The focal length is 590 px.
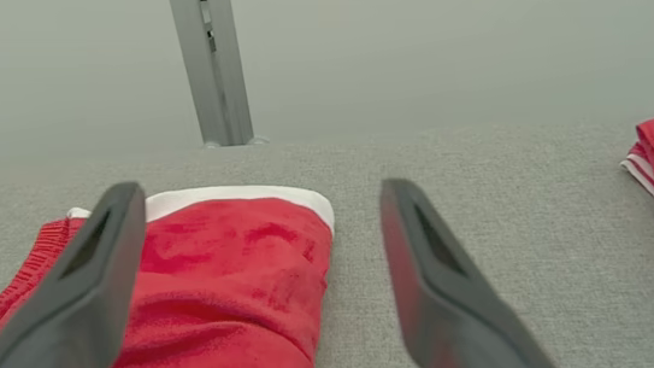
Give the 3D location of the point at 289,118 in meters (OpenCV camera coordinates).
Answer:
(-0.052, -0.090, 0.827)

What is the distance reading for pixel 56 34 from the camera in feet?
2.542

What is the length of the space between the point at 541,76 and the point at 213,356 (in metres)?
0.653

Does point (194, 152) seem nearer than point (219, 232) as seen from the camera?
No

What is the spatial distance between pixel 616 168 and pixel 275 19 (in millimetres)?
464

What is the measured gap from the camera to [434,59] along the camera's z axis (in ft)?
2.547

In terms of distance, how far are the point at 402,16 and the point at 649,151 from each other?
417 mm

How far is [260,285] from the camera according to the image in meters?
0.270

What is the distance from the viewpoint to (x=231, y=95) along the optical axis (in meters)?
0.814

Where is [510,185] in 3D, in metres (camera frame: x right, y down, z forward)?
(0.118, 0.000, 0.412)

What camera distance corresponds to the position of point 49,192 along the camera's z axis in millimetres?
467

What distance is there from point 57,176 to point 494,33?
1.775 feet

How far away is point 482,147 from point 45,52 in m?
0.623

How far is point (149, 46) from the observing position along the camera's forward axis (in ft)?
2.555

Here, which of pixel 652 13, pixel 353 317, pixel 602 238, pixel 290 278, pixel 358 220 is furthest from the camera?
pixel 652 13

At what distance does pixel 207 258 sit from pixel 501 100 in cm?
59.2

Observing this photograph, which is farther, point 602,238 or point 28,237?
point 28,237

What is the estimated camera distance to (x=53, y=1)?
0.751m

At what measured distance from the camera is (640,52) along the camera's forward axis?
76.5cm

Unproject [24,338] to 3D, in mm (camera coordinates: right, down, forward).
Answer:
(-38, 20, 72)

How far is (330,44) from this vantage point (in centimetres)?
76.8

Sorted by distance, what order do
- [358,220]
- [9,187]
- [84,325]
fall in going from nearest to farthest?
[84,325] < [358,220] < [9,187]

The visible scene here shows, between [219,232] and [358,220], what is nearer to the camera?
[219,232]
